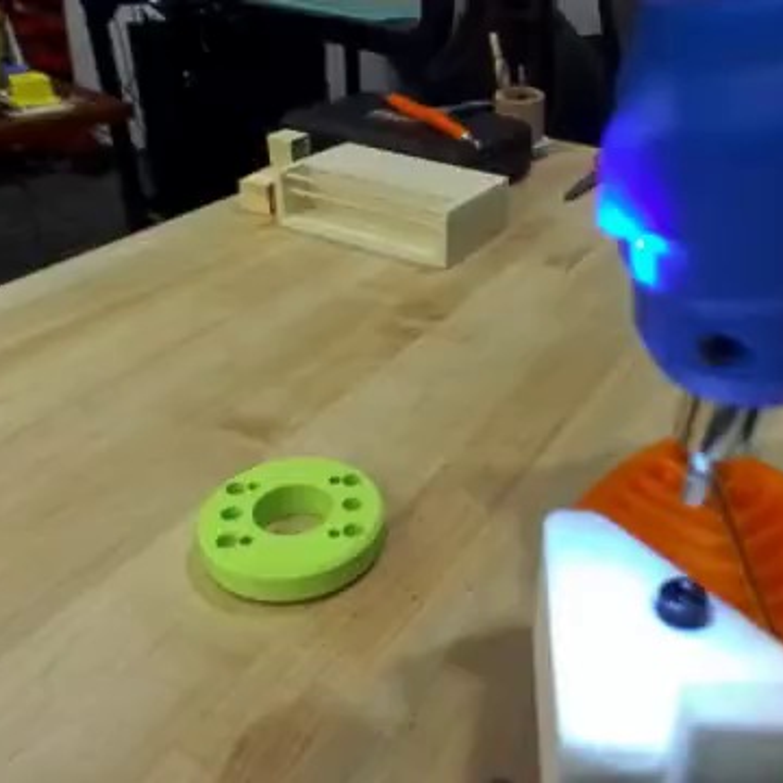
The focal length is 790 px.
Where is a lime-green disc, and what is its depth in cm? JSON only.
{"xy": [288, 531], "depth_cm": 39.7}
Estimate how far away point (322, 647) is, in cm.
34.4
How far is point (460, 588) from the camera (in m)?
0.376
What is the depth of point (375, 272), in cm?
66.6
